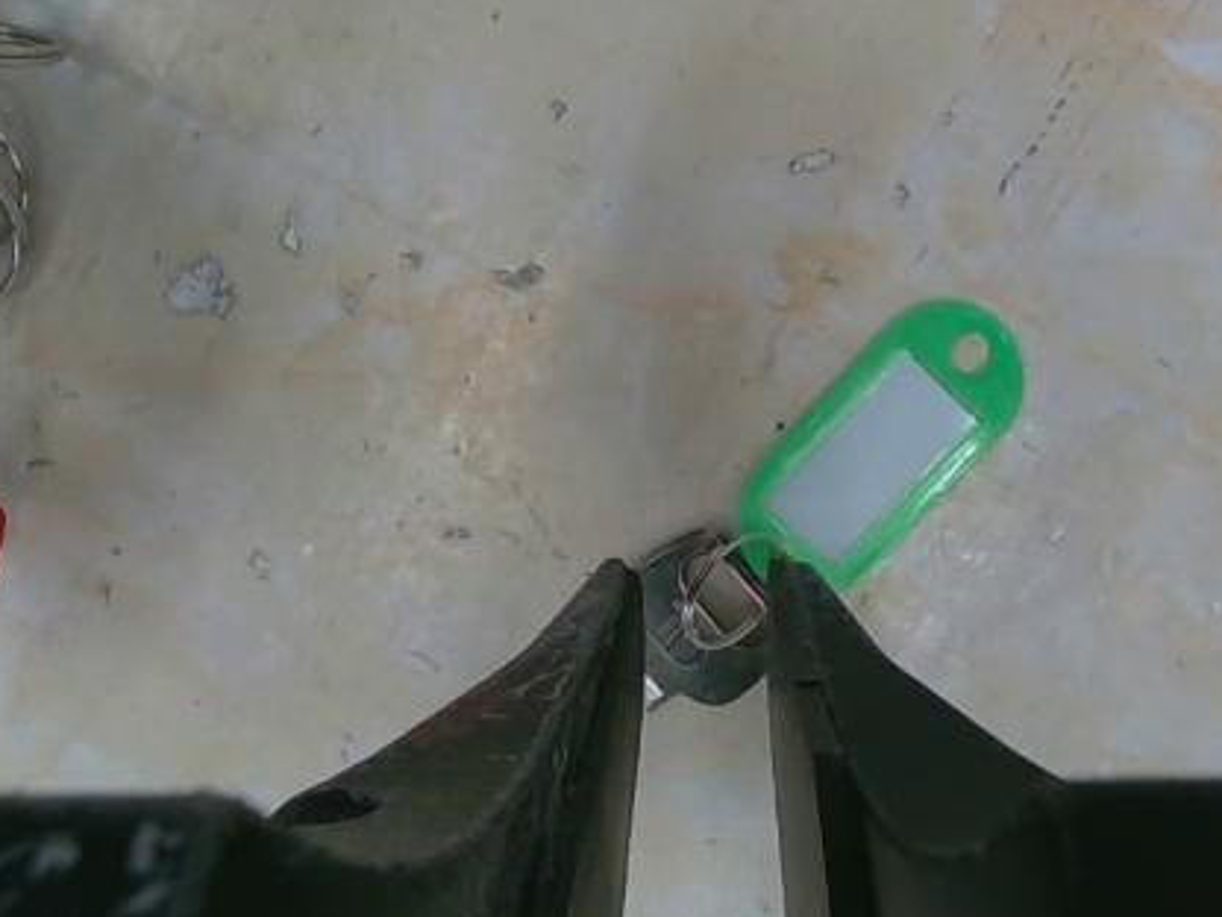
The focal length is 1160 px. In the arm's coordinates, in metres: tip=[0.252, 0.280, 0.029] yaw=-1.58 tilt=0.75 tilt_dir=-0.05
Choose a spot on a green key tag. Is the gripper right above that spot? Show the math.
Green key tag: pixel (926, 398)
Where the gripper would land: (708, 550)
Offset right in the image ≈ 0.031 m
Offset up in the image ≈ 0.022 m
Image right, in the arm's axes = (cos(yaw), sin(yaw)) = (cos(-1.58), sin(-1.58)) = (-0.009, -1.000)
Image up, in the arm's axes = (-sin(yaw), cos(yaw)) = (1.000, -0.009)
Move = offset right * image right + offset up * image up = 0.031 * (-0.009, -1.000) + 0.022 * (1.000, -0.009) = (0.022, -0.031) m
New position = tip + move = (0.252, 0.280) + (0.022, -0.031) = (0.274, 0.249) m
Length of the move = sqrt(0.022^2 + (-0.031)^2) = 0.038 m
Lined up (within 0.02 m)? 0.038 >= 0.02, so no
